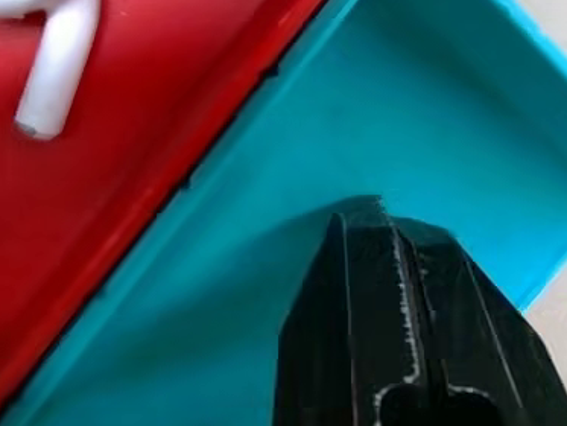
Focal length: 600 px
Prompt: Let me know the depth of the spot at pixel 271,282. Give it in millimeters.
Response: 104

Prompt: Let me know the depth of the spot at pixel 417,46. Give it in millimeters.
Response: 95

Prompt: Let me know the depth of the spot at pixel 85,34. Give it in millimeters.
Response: 88

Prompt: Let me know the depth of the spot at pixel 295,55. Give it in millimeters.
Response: 70

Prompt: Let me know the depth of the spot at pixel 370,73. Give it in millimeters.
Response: 95

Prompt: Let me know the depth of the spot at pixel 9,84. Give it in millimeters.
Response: 92

